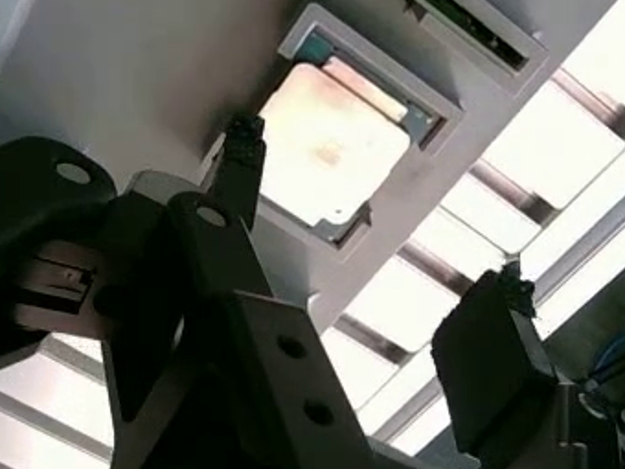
[request] Guess how far the point at (192, 162) is from the lens.
1) 0.25 m
2) 0.16 m
[reply] 1
[request] Which is the far one, the point at (488, 370) or the point at (98, 149)?
1) the point at (488, 370)
2) the point at (98, 149)
[reply] 2
[request] camera to the point at (214, 265) longer than camera to the point at (120, 48)?
1) No
2) Yes
[reply] 1
[request] nearer the camera? the point at (30, 319) or the point at (284, 221)
1) the point at (30, 319)
2) the point at (284, 221)
[reply] 1
